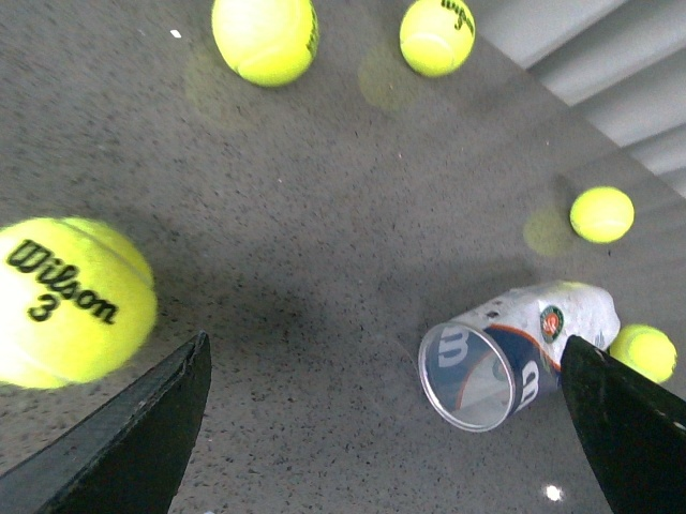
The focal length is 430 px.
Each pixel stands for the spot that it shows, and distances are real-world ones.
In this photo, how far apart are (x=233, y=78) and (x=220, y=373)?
19.3 cm

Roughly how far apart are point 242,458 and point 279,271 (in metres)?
0.109

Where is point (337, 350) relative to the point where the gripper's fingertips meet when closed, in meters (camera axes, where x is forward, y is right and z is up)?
(0.179, -0.013, -0.036)

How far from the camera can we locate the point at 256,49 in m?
0.258

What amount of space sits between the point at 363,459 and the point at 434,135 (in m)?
0.292

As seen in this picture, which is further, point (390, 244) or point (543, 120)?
point (543, 120)

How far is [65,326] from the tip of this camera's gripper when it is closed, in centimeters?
11.7

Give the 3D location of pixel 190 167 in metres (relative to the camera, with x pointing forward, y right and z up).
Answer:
(0.253, -0.090, 0.057)

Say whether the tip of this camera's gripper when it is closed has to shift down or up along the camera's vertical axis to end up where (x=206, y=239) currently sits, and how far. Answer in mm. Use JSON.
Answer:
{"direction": "up", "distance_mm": 35}

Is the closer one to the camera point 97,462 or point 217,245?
point 97,462

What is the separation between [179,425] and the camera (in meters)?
0.085

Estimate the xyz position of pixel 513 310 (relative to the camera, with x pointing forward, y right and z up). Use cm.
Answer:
(29.7, 11.9, -3.3)

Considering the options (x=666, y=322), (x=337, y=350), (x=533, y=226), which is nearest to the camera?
(x=337, y=350)

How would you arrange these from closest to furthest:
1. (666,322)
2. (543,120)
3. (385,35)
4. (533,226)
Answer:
(385,35) → (533,226) → (543,120) → (666,322)

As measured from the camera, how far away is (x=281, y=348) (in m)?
0.258

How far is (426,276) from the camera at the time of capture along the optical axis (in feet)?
1.148

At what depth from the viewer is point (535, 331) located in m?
0.293

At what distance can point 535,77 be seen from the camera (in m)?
0.585

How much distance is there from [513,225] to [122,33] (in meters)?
0.384

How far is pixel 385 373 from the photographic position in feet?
0.985

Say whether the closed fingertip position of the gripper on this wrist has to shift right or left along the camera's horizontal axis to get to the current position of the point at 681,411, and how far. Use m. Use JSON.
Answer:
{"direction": "right", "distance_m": 0.050}

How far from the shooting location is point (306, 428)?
0.255m

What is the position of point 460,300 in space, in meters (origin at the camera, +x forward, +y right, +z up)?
(0.370, 0.102, -0.032)

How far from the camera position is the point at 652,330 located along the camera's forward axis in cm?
47.5

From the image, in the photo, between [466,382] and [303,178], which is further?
[466,382]

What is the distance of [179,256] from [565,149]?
1.791ft

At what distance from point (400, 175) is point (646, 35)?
0.397m
